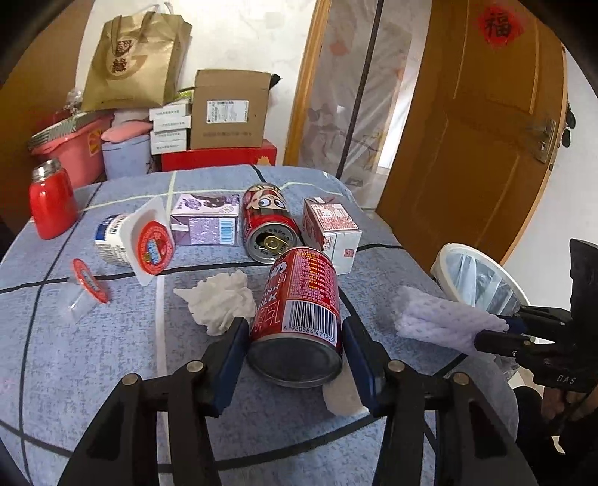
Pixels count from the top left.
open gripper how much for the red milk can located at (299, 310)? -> 45mm.
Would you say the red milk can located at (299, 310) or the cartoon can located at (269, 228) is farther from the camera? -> The cartoon can.
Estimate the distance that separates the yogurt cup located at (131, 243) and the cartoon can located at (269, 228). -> 120mm.
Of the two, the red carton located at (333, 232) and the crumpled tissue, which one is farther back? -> The red carton.
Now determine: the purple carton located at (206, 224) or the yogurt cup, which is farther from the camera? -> The purple carton.
